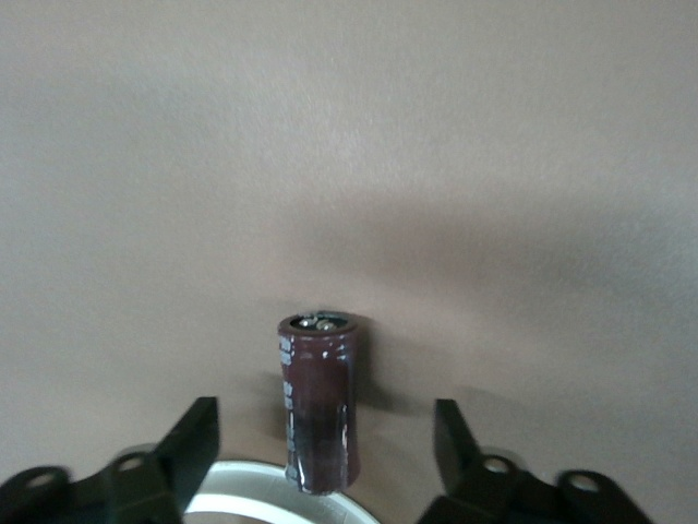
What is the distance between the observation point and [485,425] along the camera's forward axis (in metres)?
0.17

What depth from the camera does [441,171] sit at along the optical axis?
0.15m

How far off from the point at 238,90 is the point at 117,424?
0.17 metres

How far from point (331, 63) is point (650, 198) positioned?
0.394 ft

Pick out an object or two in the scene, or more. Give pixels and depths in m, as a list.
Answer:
- dark brown capacitor (321,400): 0.148 m

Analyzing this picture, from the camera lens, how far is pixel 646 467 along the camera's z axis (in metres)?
0.16

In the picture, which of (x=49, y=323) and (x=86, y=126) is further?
(x=49, y=323)

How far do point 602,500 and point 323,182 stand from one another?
127 millimetres

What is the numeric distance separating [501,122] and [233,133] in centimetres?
10.0

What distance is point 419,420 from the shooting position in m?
0.17

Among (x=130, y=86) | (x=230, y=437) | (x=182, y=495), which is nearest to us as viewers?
(x=182, y=495)

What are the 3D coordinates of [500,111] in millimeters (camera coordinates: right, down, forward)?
(51, -53, 145)

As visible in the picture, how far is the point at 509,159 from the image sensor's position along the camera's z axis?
0.484 ft

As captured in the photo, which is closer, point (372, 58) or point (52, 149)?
point (372, 58)

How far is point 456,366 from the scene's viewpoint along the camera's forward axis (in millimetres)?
164

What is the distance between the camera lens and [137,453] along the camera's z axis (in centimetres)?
11.2

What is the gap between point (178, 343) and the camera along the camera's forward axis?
0.613 feet

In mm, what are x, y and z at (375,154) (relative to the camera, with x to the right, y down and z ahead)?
(9, -41, 156)
